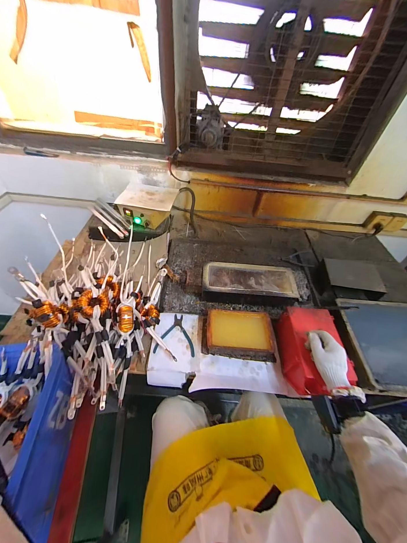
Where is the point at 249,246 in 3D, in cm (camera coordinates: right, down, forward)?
(22.5, -12.3, 100.7)

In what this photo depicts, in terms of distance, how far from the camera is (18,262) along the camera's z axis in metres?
1.187

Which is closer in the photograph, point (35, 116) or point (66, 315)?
point (66, 315)

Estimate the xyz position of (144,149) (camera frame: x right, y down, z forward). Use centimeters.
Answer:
(-28.9, -60.1, 100.3)

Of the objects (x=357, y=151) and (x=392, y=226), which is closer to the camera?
(x=357, y=151)

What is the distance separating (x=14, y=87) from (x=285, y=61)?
110.7cm

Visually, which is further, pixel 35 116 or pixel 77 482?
pixel 35 116

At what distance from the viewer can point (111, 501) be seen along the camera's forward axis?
795 mm

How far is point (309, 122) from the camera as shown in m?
0.988

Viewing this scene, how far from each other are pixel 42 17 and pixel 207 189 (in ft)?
2.675

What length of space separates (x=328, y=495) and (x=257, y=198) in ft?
5.202

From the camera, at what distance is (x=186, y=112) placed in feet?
2.687

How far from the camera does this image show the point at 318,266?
92.7 cm

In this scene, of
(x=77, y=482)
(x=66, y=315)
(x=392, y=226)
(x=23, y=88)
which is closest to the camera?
(x=77, y=482)

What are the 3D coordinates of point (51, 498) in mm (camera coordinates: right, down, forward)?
(-345, 514, 463)

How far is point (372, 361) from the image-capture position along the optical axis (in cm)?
115.9

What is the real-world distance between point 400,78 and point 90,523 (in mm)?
1926

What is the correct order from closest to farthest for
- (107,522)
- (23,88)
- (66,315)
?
(66,315)
(107,522)
(23,88)

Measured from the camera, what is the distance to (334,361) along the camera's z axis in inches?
18.93

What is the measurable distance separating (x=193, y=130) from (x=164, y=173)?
235mm

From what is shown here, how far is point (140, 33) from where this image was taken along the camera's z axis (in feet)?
2.382

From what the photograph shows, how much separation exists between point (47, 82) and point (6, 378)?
1128 mm

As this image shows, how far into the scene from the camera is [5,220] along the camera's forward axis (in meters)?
1.088
